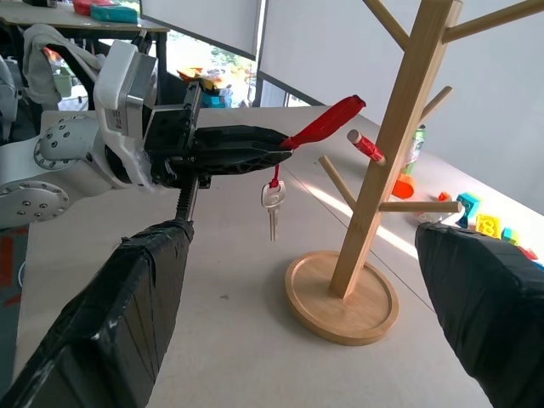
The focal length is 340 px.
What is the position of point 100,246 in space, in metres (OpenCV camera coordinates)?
(-0.193, 0.050, 0.387)

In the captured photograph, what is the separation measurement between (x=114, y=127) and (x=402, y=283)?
14.24 inches

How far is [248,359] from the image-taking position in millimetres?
300

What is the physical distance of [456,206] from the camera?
0.863 ft

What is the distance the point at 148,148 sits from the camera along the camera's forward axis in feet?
0.80

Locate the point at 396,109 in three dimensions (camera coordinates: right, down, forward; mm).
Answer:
(104, -76, 268)

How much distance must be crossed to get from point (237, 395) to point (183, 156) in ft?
0.65

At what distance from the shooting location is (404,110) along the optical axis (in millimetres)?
266

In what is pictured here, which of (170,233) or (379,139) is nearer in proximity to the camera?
(170,233)

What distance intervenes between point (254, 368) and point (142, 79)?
0.25m

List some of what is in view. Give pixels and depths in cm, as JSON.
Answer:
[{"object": "red keychain", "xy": [327, 121], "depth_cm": 23.1}]

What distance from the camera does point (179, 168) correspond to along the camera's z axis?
260 mm

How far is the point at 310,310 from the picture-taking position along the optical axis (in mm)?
345

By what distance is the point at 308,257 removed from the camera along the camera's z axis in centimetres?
40.8

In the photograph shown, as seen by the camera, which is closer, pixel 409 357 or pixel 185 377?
pixel 185 377

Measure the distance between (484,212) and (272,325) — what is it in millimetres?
465

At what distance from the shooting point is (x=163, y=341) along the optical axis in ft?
0.26

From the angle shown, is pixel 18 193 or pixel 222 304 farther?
pixel 222 304
